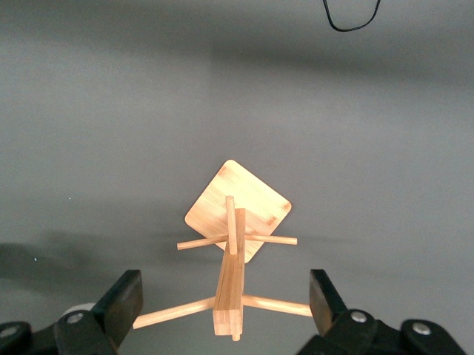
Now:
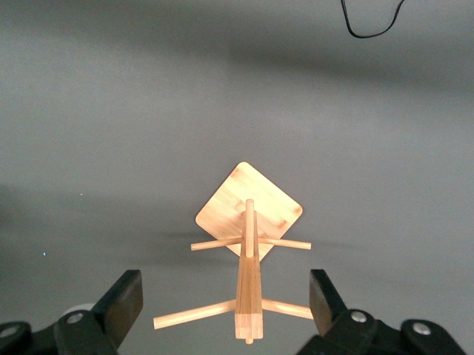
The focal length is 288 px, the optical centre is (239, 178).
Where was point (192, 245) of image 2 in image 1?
[179, 245]
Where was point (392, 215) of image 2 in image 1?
[381, 208]
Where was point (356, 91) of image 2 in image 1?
[340, 85]
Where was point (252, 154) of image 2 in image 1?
[239, 152]
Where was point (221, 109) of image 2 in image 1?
[205, 108]
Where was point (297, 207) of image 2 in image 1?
[286, 203]
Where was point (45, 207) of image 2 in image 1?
[34, 212]
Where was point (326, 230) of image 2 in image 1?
[316, 225]
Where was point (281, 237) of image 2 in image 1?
[271, 234]
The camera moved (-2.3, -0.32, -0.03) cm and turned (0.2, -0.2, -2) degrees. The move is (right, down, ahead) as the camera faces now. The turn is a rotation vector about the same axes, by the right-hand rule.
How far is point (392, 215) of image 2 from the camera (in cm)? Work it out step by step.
Match in image 1: (381, 208)
Lens distortion: small
Corrected for the turn = (381, 208) rotated by (-0.2, 0.2, 2) degrees = (381, 214)
Parallax in x = 381 - 392 = -11 px
Pixels from centre = 381 - 239 = 142 px
Depth = (focal length * move right - pixels from centre * move ahead) / parallax = (288 * (-2.3) - 142 * (-0.03)) / (-11) = (-662.4 - (-4.26)) / (-11) = -658.14 / (-11) = 59.8 cm
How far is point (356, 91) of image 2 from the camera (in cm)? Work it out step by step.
Match in image 1: (340, 85)
Lens distortion: small
Corrected for the turn = (340, 85) rotated by (-0.2, 0.2, 2) degrees = (344, 90)
Parallax in x = 344 - 356 = -12 px
Pixels from centre = 344 - 239 = 105 px
Depth = (focal length * move right - pixels from centre * move ahead) / parallax = (288 * (-2.3) - 105 * (-0.03)) / (-12) = (-662.4 - (-3.15)) / (-12) = -659.25 / (-12) = 54.9 cm
